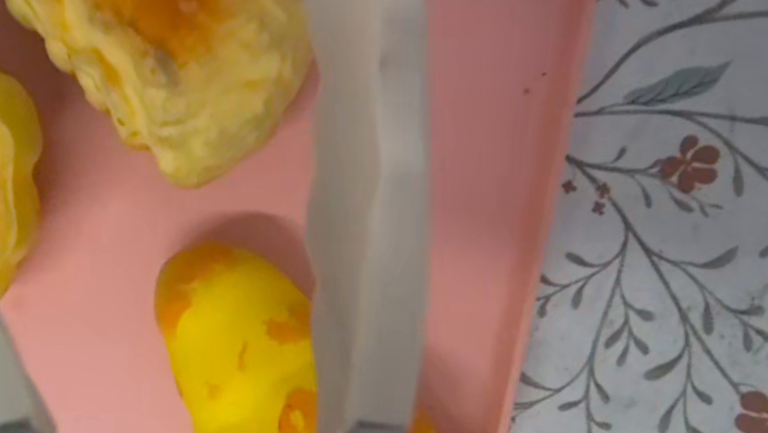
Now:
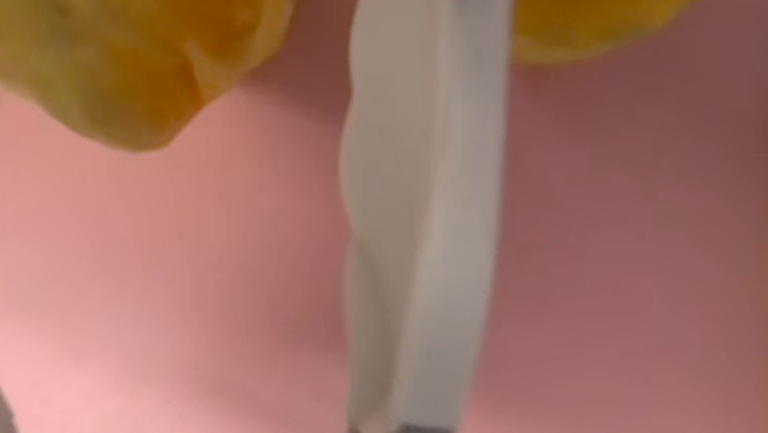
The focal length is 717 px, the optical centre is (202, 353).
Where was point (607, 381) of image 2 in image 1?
out of view
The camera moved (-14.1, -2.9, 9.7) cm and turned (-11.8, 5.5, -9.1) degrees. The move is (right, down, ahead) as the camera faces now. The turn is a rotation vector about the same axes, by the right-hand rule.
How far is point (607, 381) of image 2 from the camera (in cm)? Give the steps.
Same point in image 1: out of view, so can't triangulate
Estimated depth ~ 14.7 cm
